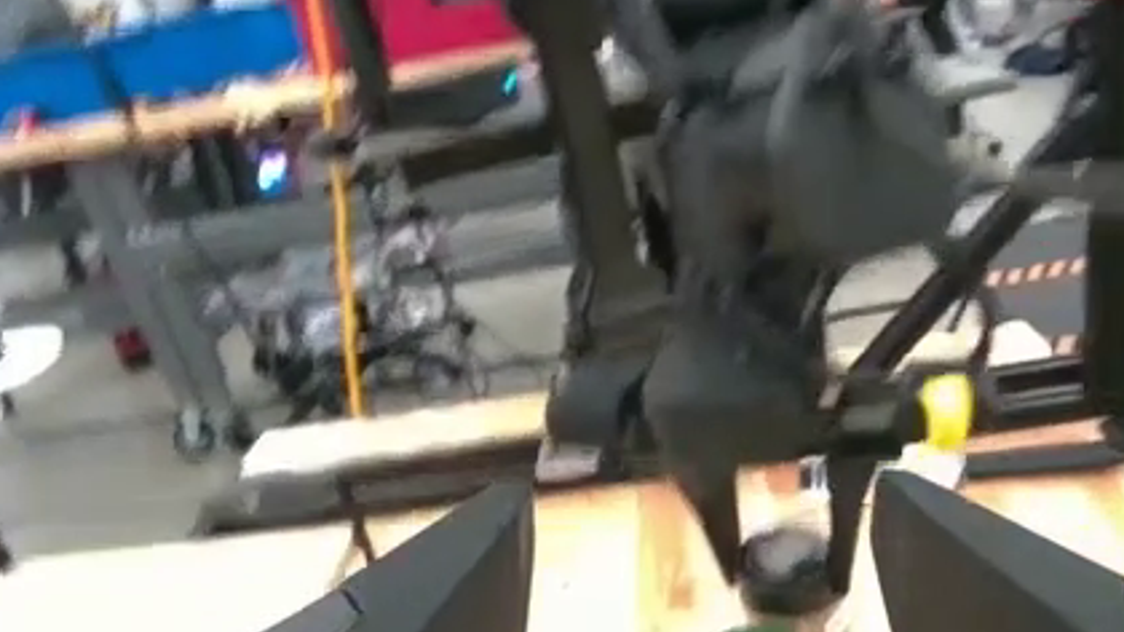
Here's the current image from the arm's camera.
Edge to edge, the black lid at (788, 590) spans 37 millimetres.
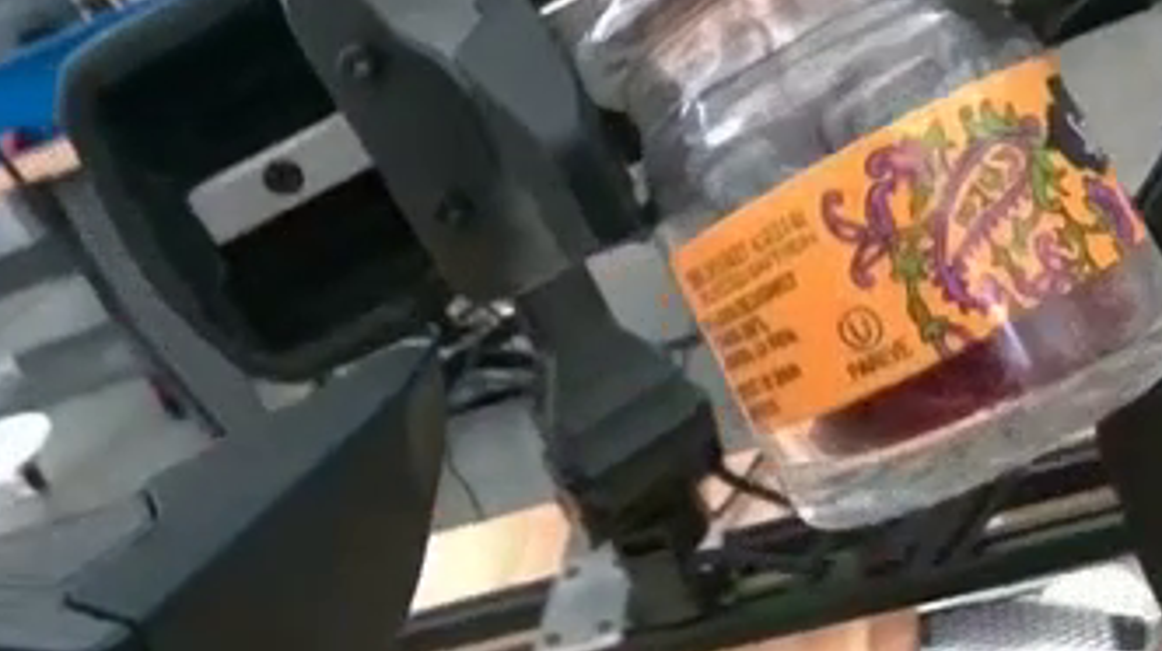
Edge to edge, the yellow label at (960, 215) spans 19 millimetres.
